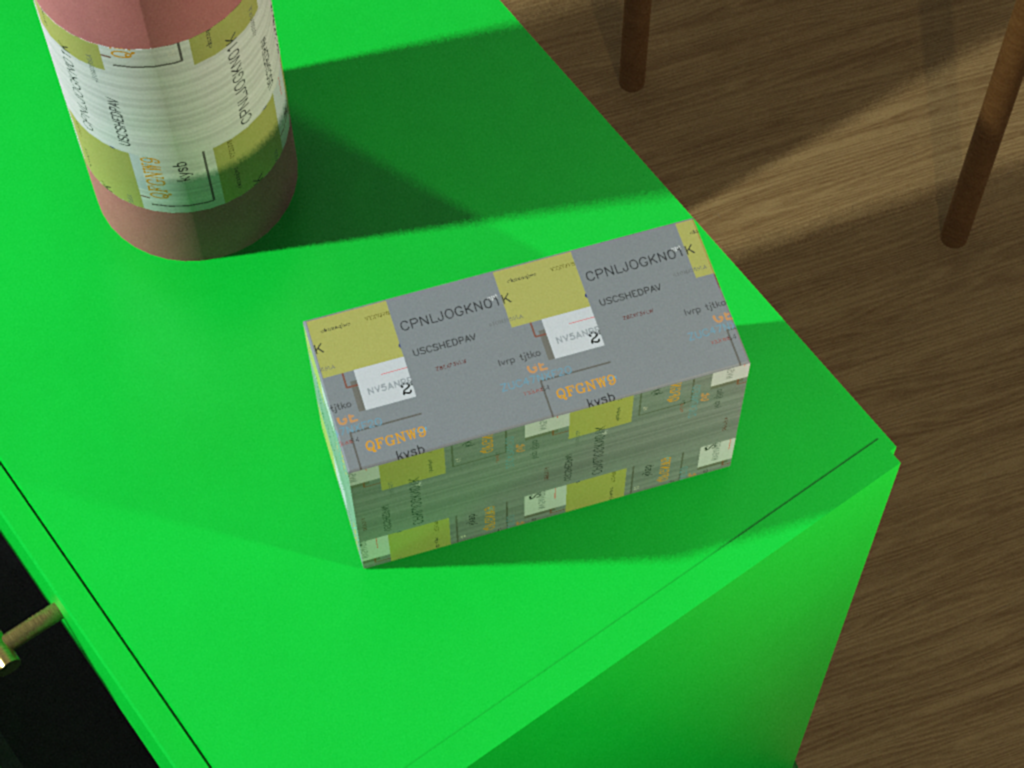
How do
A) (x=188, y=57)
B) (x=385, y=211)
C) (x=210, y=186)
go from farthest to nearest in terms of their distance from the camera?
(x=385, y=211)
(x=210, y=186)
(x=188, y=57)

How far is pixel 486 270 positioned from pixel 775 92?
1516 millimetres

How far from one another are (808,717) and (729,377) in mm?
412

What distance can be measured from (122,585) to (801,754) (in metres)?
1.299

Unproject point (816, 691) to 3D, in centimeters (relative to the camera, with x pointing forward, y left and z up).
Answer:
(117.2, -15.6, -15.8)

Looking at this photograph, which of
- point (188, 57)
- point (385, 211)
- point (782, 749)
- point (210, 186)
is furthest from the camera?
point (782, 749)

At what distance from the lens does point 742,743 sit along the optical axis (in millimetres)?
1156

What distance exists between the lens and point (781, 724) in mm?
1181

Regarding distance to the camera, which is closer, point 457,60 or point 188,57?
point 188,57

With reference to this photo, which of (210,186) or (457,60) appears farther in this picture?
(457,60)

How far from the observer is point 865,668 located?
214.0cm

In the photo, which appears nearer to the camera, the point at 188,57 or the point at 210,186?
the point at 188,57

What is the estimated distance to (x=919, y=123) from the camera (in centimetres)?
241.2

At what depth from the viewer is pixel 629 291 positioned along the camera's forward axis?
2.806 ft

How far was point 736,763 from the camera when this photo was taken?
46.66 inches

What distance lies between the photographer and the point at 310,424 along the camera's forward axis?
3.064 ft

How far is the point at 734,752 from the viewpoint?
1.160 m

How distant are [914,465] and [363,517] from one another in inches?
56.91

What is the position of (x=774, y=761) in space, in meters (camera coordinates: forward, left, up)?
(1.246, -0.143, -0.206)

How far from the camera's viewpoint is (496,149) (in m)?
0.993

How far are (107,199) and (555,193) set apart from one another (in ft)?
0.624

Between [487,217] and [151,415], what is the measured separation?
167mm

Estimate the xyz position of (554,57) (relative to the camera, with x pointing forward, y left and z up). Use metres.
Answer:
(2.452, -0.046, 0.351)
